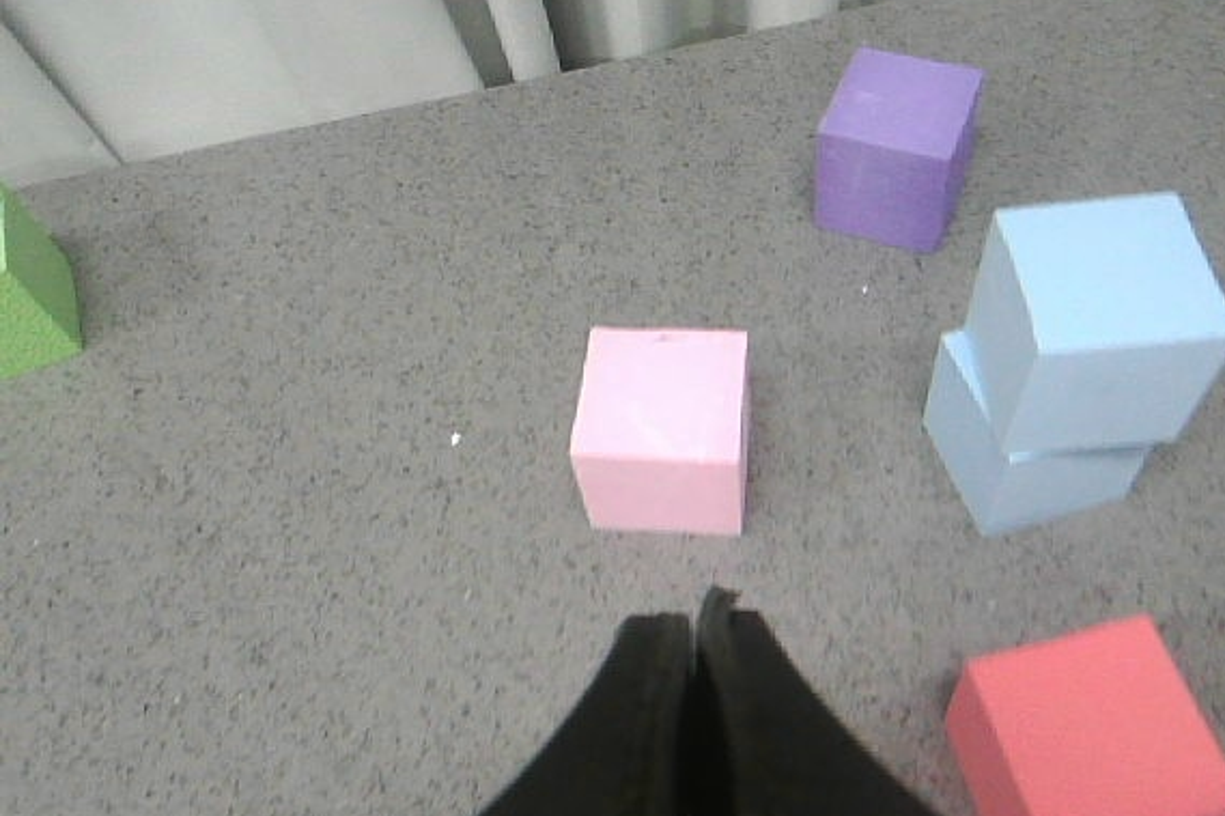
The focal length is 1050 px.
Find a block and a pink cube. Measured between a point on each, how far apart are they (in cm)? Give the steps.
Block: pixel (1099, 771), depth ≈ 30.7 cm
Pink cube: pixel (657, 442), depth ≈ 37.9 cm
Difference in the image plane ≈ 16.1 cm
Depth difference = 37.9 − 30.7 = 7.2 cm
Straight-line distance = √(difference in the image plane² + depth difference²) = √(16.1² + 7.2²) = 17.6 cm
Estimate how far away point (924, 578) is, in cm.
40.8
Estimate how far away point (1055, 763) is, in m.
0.310
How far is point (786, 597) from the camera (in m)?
0.408
